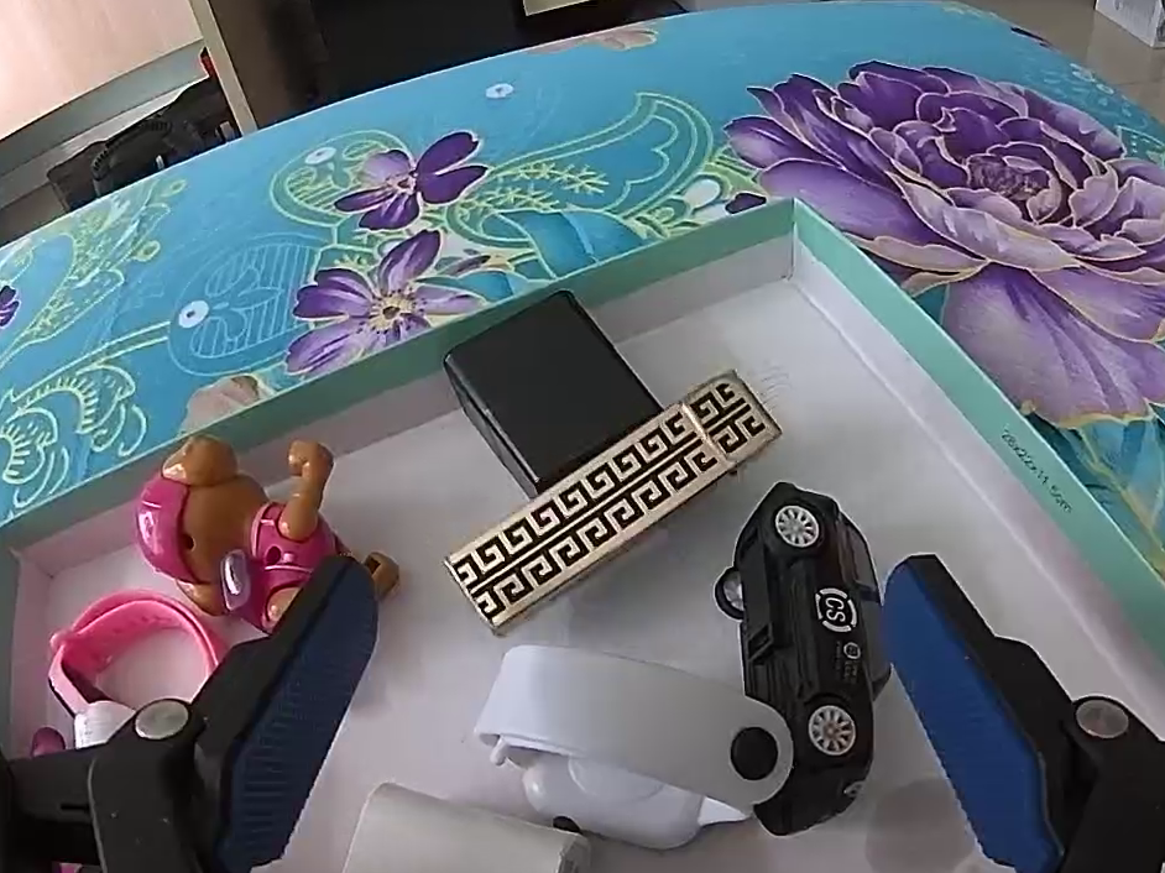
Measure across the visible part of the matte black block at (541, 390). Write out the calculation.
True size ≈ 4.2 cm
Opposite edges: (479, 432), (612, 343)
Size in the image = √((612 − 479)² + (432 − 343)²) = 160 px
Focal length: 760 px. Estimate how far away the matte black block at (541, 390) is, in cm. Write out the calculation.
Distance from the camera = focal length × true size / size in the image = 760 × 4.2 / 160 = 19.9 cm
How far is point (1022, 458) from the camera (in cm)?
16.6
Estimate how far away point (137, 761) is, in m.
0.060
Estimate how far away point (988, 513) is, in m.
0.179
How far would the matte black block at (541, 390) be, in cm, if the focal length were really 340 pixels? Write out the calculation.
Distance from the camera = focal length × true size / size in the image = 340 × 4.2 / 160 = 8.9 cm
